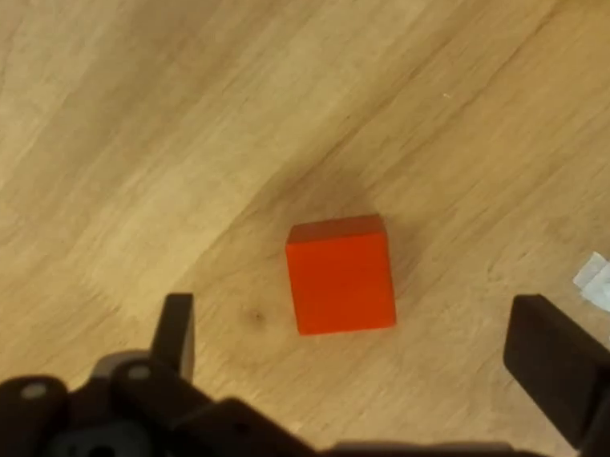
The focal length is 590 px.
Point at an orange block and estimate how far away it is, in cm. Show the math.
Location: (342, 285)
Endpoints: (290, 282), (390, 269)
Size in the image = √((390 − 290)² + (282 − 269)²) = 101 px
Real size ≈ 3.2 cm
Depth = focal length × real size / size in the image = 590 × 3.2 / 101 = 18.7 cm
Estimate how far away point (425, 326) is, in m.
0.218
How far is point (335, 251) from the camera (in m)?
0.184
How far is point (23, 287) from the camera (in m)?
0.242
